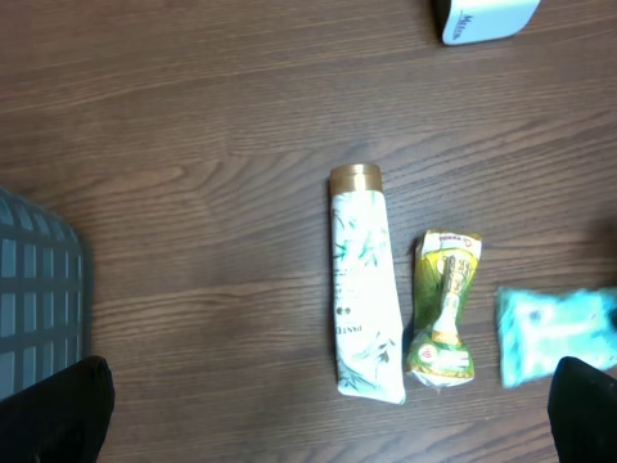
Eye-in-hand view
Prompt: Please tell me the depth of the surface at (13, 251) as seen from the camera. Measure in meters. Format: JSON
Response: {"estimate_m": 0.277}

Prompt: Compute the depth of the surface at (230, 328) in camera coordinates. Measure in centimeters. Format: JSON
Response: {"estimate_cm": 40.2}

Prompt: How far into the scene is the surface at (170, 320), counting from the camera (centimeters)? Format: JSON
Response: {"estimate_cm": 40.4}

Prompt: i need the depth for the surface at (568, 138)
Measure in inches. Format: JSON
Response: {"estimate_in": 16.6}

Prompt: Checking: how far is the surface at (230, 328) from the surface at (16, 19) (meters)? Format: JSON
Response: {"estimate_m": 0.394}

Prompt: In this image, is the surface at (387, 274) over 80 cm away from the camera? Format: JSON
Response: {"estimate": false}

